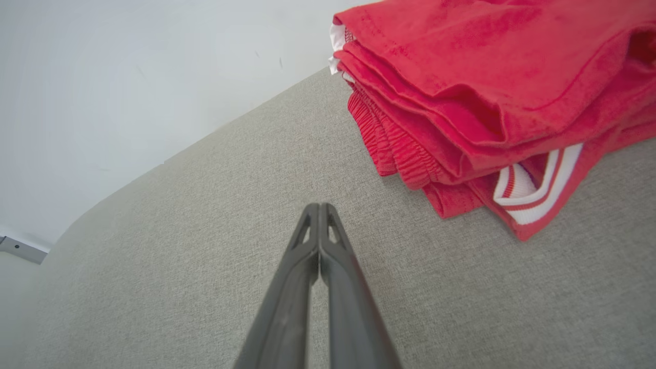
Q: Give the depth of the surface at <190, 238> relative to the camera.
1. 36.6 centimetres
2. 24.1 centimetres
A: 2
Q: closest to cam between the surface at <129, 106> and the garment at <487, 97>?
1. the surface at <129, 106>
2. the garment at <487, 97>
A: 2
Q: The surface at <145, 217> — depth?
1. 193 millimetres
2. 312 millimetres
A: 2
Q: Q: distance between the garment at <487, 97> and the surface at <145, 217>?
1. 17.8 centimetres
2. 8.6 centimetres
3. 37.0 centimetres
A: 3
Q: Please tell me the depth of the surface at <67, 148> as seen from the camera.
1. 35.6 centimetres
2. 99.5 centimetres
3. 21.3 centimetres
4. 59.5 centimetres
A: 4
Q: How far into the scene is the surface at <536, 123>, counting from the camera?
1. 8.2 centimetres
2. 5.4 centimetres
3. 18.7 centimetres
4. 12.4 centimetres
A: 1
